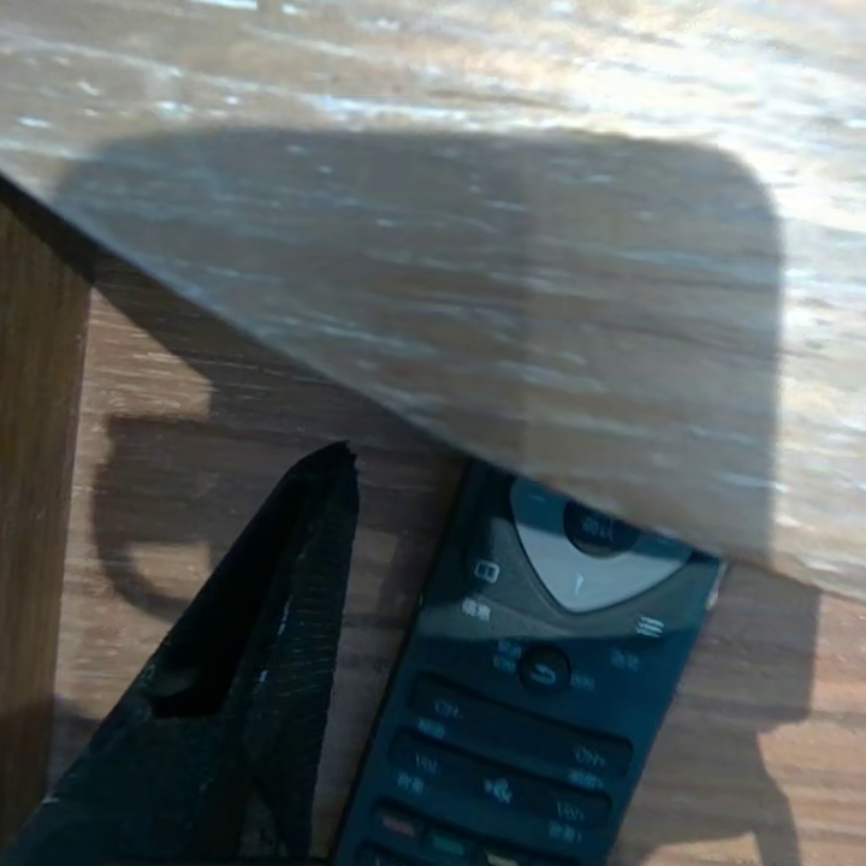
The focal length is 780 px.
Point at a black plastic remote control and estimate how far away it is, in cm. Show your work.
Position in the image: (564, 603)
Edges: (399, 660), (648, 753)
Size in pixels = sqrt((648 - 399)^2 + (753 - 660)^2) = 266 px
Real size ≈ 4.8 cm
Distance from the camera = focal length * real size / size in pixels = 780 * 4.8 / 266 = 14.1 cm
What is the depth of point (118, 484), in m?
0.153
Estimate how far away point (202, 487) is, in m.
0.154
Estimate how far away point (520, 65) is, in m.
0.047
